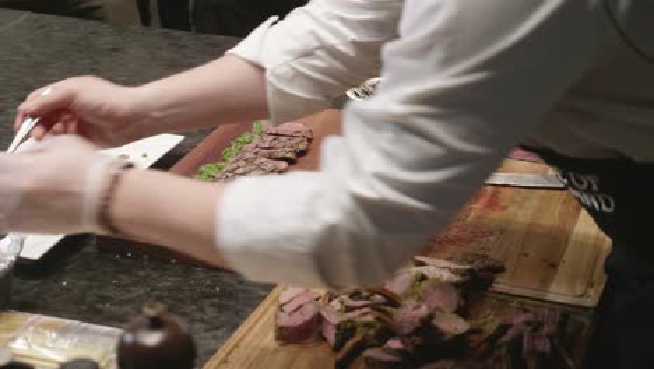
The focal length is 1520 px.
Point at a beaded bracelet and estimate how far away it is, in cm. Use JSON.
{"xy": [109, 197], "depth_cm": 157.7}
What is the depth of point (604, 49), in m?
1.504
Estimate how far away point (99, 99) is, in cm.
195.0
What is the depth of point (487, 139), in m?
1.495
